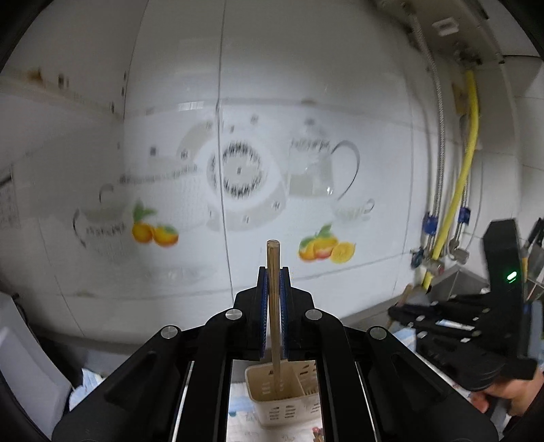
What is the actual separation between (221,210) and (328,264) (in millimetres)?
182

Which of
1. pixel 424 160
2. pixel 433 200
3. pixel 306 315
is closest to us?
pixel 306 315

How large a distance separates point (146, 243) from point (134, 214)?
42 millimetres

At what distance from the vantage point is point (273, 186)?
0.262 meters

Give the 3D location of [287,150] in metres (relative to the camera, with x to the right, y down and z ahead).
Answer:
(0.016, -0.088, 0.255)

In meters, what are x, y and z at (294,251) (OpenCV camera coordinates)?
(0.029, 0.044, 0.294)

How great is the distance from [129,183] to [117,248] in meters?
0.092

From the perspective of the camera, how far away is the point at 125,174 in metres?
0.207

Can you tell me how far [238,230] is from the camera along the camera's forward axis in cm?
26.5

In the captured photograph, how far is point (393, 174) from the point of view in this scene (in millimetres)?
308

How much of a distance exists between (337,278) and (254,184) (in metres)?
0.206

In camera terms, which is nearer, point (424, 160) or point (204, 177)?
point (204, 177)

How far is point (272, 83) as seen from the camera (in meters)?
0.226

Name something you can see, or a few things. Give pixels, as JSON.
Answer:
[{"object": "beige utensil holder", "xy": [282, 398]}, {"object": "pale wooden chopstick", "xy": [273, 292]}]

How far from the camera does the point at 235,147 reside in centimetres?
23.7

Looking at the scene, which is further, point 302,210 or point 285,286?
point 302,210

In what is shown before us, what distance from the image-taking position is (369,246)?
332 mm

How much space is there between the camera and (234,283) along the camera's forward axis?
0.283m
